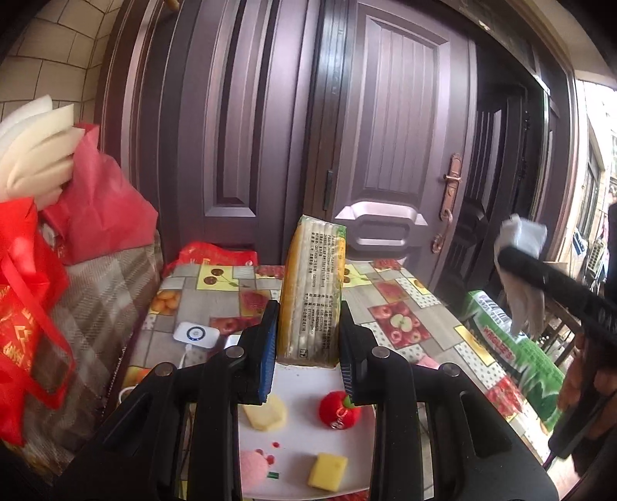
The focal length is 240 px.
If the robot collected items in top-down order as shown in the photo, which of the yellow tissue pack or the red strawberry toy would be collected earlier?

the yellow tissue pack

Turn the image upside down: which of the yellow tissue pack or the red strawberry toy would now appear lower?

the yellow tissue pack

